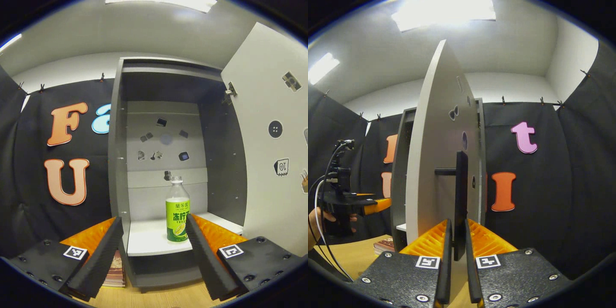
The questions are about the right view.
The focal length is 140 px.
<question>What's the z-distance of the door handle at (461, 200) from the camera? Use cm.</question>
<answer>roughly 12 cm</answer>
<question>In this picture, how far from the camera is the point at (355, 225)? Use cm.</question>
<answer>roughly 70 cm</answer>
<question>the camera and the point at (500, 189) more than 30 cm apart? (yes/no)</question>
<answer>yes</answer>
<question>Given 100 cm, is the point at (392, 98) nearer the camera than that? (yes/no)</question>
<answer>no</answer>
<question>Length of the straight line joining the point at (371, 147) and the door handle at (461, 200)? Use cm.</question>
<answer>roughly 115 cm</answer>
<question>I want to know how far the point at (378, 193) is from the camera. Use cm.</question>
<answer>roughly 82 cm</answer>
